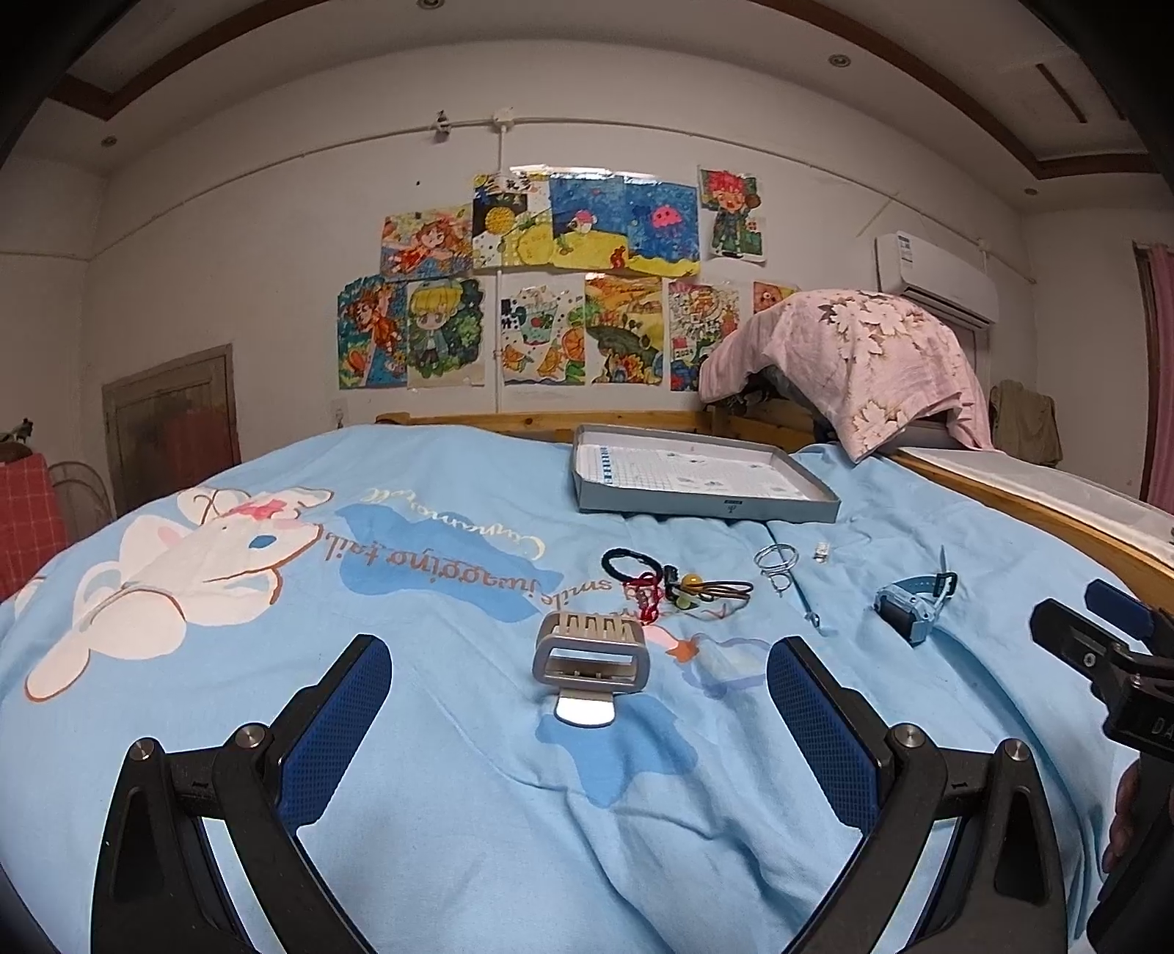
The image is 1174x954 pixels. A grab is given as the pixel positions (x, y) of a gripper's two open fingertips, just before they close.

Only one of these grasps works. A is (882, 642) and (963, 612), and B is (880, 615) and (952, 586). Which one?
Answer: B

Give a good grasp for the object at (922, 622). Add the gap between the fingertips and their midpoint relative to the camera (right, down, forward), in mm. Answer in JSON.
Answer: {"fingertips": [[885, 619], [958, 591]], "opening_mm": 90, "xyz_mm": [285, 77, 289]}

